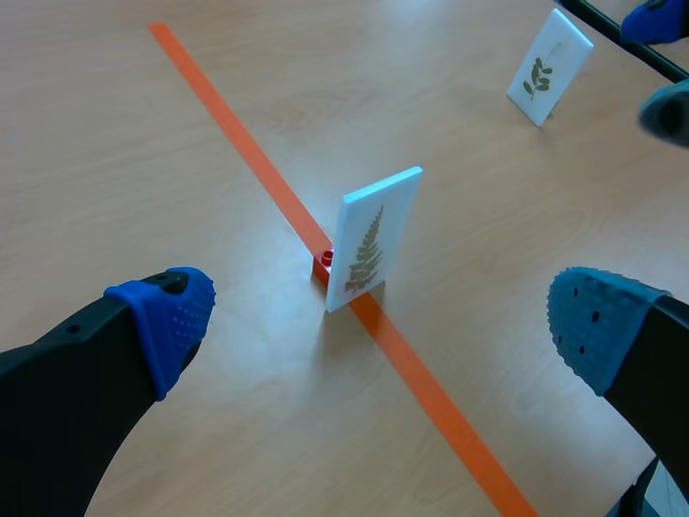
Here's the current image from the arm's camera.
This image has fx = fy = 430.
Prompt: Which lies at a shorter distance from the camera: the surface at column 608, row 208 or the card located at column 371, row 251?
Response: the card located at column 371, row 251

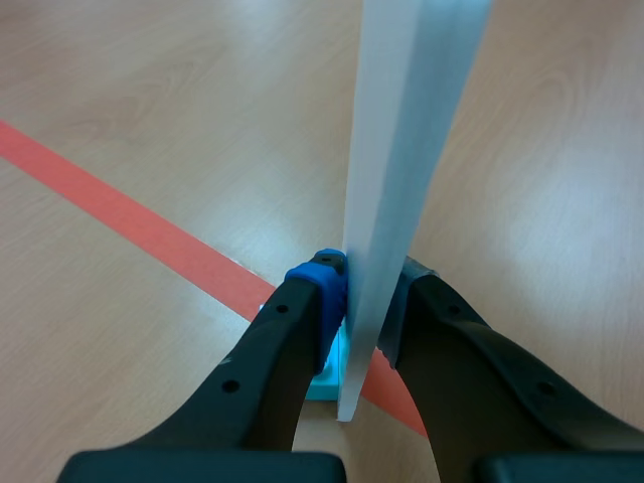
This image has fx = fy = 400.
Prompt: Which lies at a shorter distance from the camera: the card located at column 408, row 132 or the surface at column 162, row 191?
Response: the card located at column 408, row 132

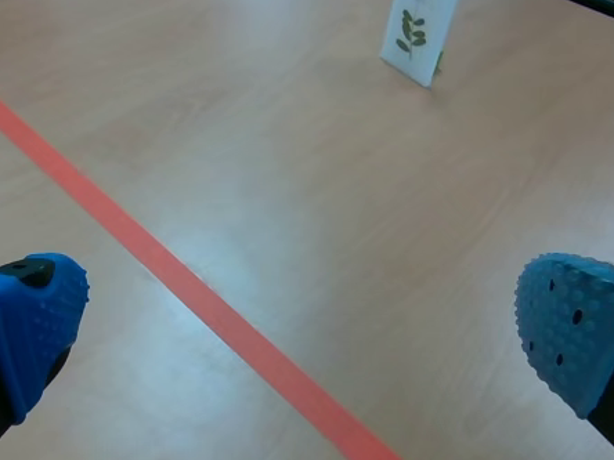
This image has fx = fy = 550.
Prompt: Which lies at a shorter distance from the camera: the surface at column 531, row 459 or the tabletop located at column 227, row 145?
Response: the surface at column 531, row 459

